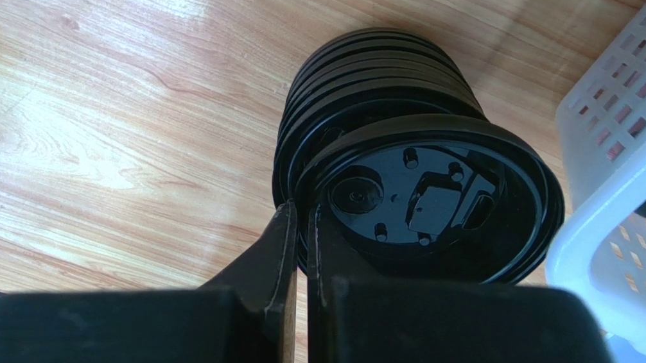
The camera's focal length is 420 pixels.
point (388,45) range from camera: 17.8 centimetres
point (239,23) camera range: 20.6 centimetres
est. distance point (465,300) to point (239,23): 20.2 centimetres
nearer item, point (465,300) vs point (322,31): point (465,300)
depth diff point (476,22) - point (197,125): -4.0 centimetres
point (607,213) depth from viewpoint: 13.0 centimetres
